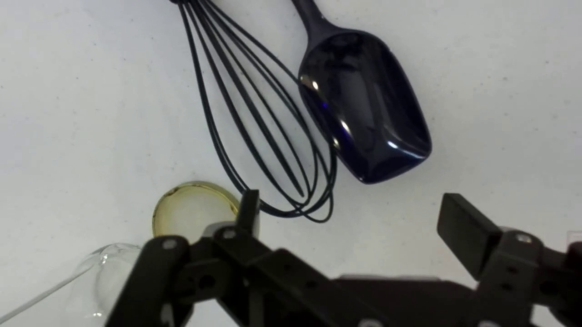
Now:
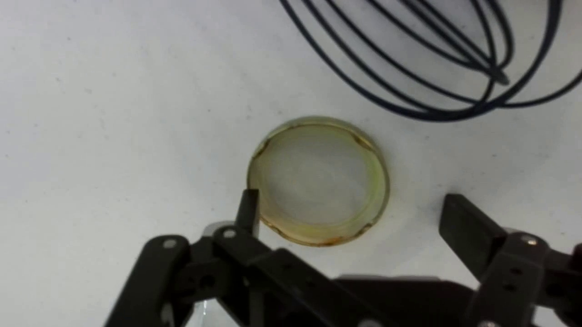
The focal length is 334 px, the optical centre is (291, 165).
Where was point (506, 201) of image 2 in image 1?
hidden
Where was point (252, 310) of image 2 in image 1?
on the gripper
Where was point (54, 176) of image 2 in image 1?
[18, 157]
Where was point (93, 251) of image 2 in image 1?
[18, 223]
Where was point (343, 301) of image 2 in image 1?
on the gripper
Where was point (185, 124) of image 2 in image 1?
[128, 158]
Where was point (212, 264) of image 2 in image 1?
on the gripper
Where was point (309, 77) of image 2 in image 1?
[216, 160]
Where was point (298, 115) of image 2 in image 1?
[202, 180]
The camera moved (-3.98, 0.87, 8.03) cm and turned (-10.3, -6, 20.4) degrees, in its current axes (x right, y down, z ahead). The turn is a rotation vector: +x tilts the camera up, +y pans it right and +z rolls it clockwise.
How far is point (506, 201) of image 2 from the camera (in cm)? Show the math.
In image 1: hidden, so can't triangulate
Depth by eye ~ 15.4 cm
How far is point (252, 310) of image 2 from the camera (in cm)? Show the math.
In image 1: it moves with the camera, so can't triangulate
Depth by eye ~ 9.6 cm
